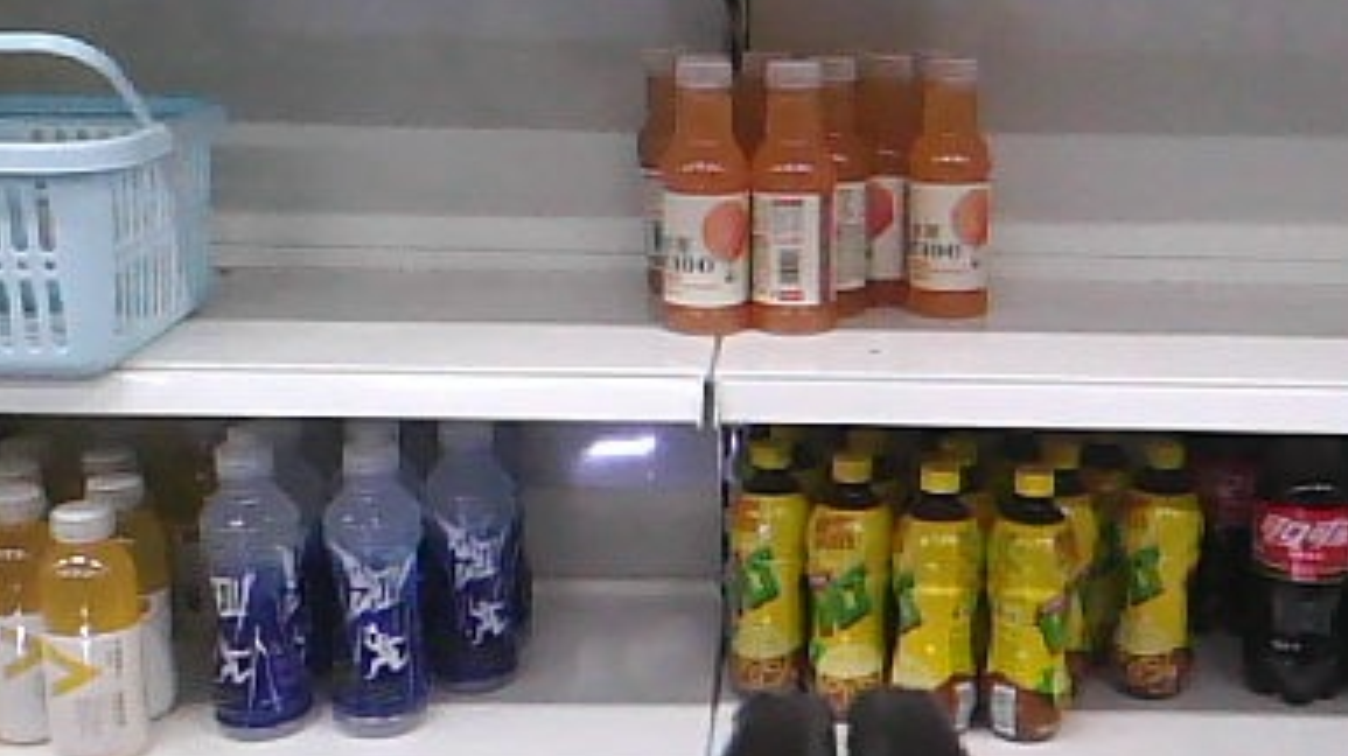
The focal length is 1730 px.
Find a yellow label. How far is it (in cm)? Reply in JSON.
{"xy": [1160, 519], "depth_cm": 111.6}
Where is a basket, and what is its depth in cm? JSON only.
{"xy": [33, 239], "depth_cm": 108.1}
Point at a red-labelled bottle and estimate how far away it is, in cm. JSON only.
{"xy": [1307, 491], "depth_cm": 111.8}
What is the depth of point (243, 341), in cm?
121.9
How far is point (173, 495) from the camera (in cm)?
134.1
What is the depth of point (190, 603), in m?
1.371
